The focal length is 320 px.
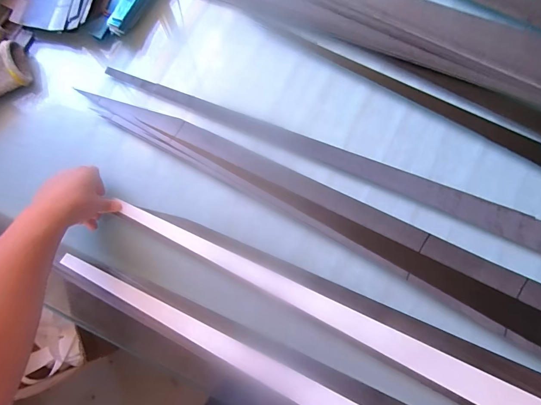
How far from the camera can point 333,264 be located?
0.480 m

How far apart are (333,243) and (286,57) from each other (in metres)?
0.341

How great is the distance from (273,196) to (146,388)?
1.137 m

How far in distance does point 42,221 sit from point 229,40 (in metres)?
0.427

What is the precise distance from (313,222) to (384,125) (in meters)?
0.210

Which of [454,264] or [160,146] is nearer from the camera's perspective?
[454,264]

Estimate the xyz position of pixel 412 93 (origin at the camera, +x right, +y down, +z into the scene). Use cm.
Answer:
(24.8, -19.0, 54.3)

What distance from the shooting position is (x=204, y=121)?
1.738 feet

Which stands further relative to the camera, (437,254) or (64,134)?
(64,134)

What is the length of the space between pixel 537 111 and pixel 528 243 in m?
0.228

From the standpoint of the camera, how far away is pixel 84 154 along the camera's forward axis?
1.801 ft

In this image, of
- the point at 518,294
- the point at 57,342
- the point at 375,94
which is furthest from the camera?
the point at 57,342

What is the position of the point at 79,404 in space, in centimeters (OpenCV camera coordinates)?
(-70.3, 74.7, 118.8)

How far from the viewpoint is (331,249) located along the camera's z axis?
1.583ft

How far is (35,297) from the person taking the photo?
0.317m

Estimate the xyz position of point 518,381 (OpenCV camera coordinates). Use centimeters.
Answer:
(34.6, 25.0, 43.3)

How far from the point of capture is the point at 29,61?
58.5 cm

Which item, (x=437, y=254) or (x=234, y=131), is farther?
(x=234, y=131)

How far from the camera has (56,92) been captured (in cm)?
57.4

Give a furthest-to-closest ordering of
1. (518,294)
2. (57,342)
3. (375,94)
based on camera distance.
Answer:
(57,342), (375,94), (518,294)

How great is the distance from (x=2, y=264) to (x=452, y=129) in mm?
631

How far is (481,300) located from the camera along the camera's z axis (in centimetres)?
50.1

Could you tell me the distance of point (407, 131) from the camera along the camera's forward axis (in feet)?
1.739
